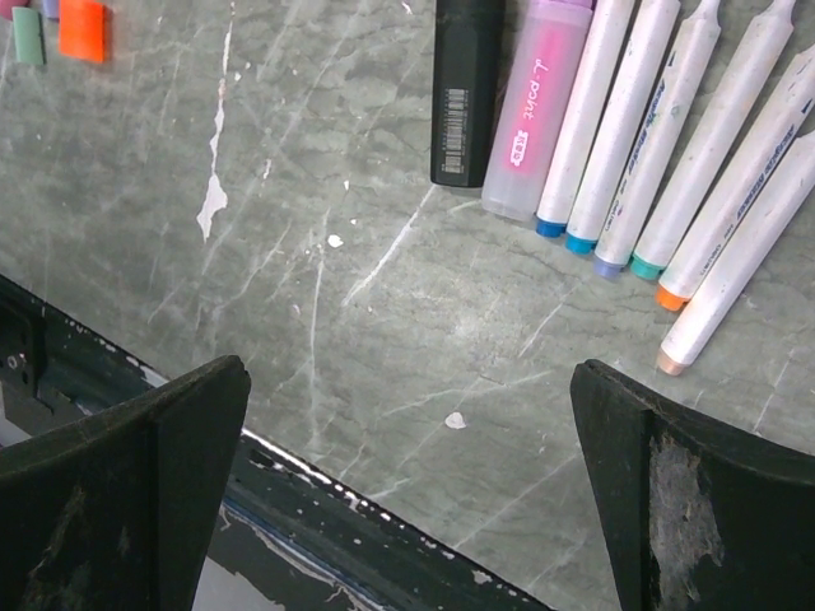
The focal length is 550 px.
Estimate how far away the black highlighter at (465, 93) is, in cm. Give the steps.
True span: about 2.7 cm
Endpoints: (431, 92), (499, 94)
Apparent span = sqrt((499 - 431)^2 + (94 - 92)^2) = 68 px
Depth = focal length * true span / apparent span = 550 * 2.7 / 68 = 21.8 cm
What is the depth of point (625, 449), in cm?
10.8
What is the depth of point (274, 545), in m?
0.346
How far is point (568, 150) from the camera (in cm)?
20.7
